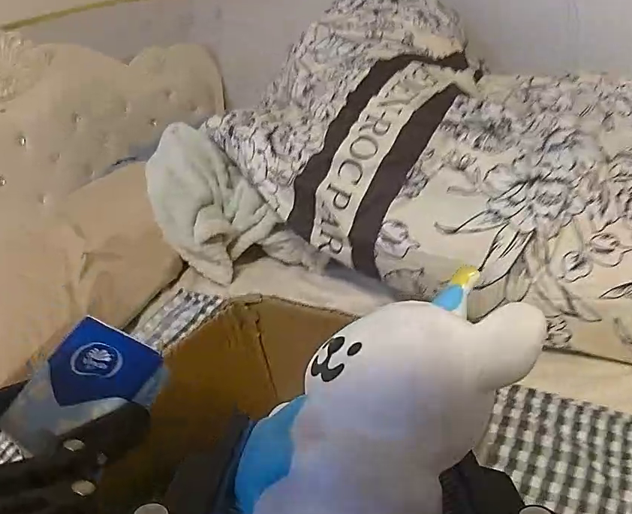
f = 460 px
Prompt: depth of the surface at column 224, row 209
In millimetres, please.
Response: Its depth is about 746mm.

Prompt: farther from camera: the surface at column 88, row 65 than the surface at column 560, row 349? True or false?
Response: true

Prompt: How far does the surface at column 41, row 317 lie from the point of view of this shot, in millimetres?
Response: It's roughly 517mm from the lens.

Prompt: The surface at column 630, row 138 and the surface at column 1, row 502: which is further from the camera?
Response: Farther: the surface at column 630, row 138

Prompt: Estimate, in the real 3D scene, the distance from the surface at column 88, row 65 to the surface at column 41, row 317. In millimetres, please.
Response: 1058mm or so.

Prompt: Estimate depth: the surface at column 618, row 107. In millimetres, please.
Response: It's 542mm away.

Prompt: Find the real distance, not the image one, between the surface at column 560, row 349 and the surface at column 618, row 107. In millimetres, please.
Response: Close to 368mm.

